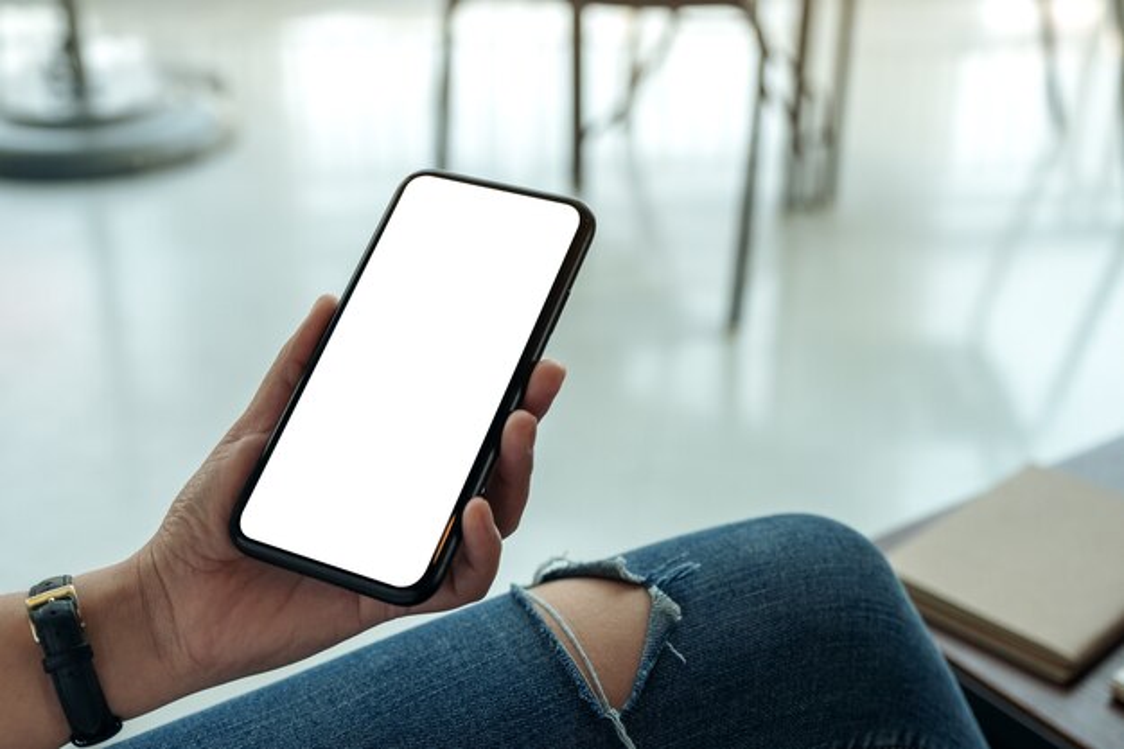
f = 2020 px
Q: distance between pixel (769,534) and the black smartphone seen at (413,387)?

Just about 14 cm.

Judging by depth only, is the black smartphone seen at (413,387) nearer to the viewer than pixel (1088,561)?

yes

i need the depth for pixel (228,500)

Around 71 cm.

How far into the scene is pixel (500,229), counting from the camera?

It's roughly 75 cm from the lens.

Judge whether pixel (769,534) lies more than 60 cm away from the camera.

yes

